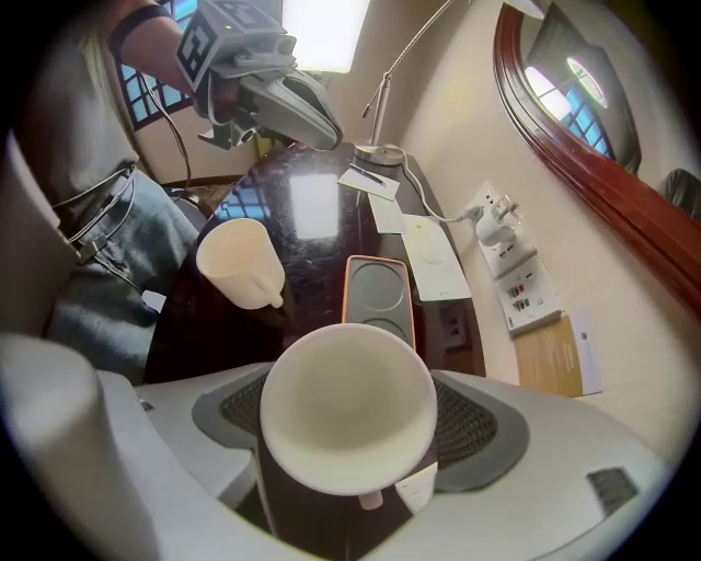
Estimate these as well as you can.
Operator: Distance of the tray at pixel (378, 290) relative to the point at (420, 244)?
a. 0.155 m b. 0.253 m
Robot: a
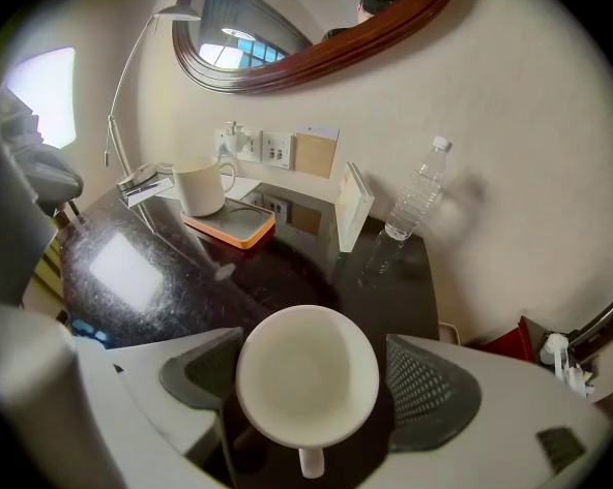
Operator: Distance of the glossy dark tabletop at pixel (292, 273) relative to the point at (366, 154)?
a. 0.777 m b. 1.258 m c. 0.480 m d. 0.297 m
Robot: d
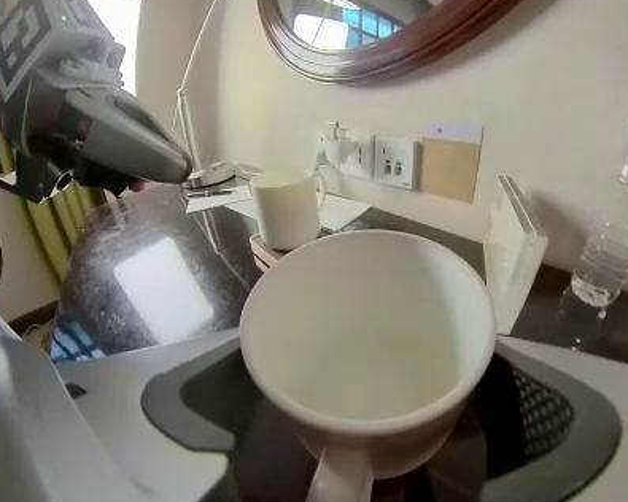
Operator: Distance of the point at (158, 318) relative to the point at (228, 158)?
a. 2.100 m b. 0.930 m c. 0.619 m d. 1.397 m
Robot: b
